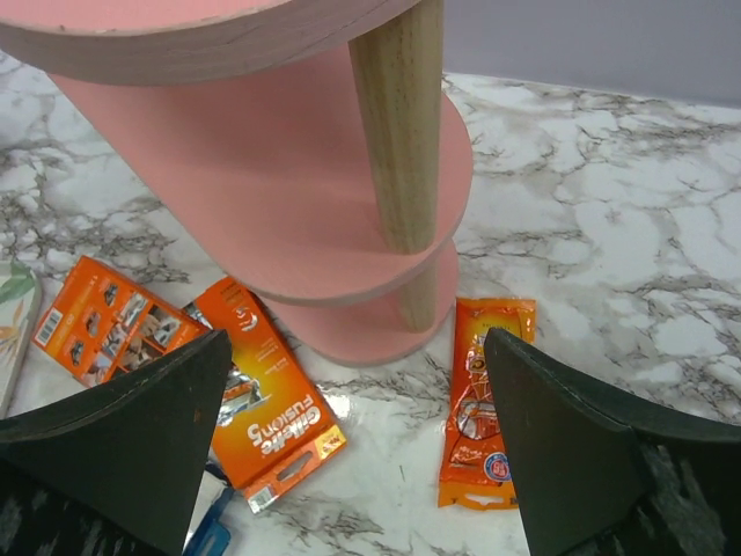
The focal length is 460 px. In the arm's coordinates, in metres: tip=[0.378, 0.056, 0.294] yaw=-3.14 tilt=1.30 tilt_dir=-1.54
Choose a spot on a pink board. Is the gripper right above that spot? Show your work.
Pink board: pixel (256, 159)
Where the gripper would land: (401, 431)
Offset right in the image ≈ -0.076 m
Offset up in the image ≈ 0.145 m
Image right, in the arm's axes = (cos(yaw), sin(yaw)) = (cos(-3.14), sin(-3.14)) = (-1.000, -0.002)
Image up, in the arm's axes = (-sin(yaw), cos(yaw)) = (0.002, -1.000)
Move = offset right * image right + offset up * image up = -0.076 * (-1.000, -0.002) + 0.145 * (0.002, -1.000) = (0.076, -0.145) m
Goal = tip + move = (0.378, 0.056) + (0.076, -0.145) = (0.454, -0.089) m
Length of the move = sqrt(0.076^2 + (-0.145)^2) = 0.164 m
Lined up (within 0.02 m)? 0.164 >= 0.02, so no
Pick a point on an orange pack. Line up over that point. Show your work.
Orange pack: pixel (475, 472)
Where the gripper would land: (401, 431)
Offset right in the image ≈ 0.059 m
Offset up in the image ≈ -0.035 m
Image right, in the arm's axes = (cos(yaw), sin(yaw)) = (cos(-3.14), sin(-3.14)) = (-1.000, -0.002)
Image up, in the arm's axes = (-sin(yaw), cos(yaw)) = (0.002, -1.000)
Move = offset right * image right + offset up * image up = 0.059 * (-1.000, -0.002) + (-0.035) * (0.002, -1.000) = (-0.059, 0.035) m
Goal = tip + move = (0.378, 0.056) + (-0.059, 0.035) = (0.319, 0.091) m
Length of the move = sqrt((-0.059)^2 + 0.035^2) = 0.069 m
Lined up before the move (within 0.02 m)? 0.069 >= 0.02, so no
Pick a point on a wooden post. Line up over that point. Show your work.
Wooden post: pixel (397, 58)
Where the gripper would land: (401, 431)
Offset right in the image ≈ 0.019 m
Offset up in the image ≈ 0.073 m
Image right, in the arm's axes = (cos(yaw), sin(yaw)) = (cos(-3.14), sin(-3.14)) = (-1.000, -0.002)
Image up, in the arm's axes = (-sin(yaw), cos(yaw)) = (0.002, -1.000)
Move = offset right * image right + offset up * image up = 0.019 * (-1.000, -0.002) + 0.073 * (0.002, -1.000) = (-0.019, -0.073) m
Goal = tip + move = (0.378, 0.056) + (-0.019, -0.073) = (0.359, -0.017) m
Length of the move = sqrt((-0.019)^2 + (-0.073)^2) = 0.075 m
Lined up before the move (within 0.02 m)? 0.075 >= 0.02, so no
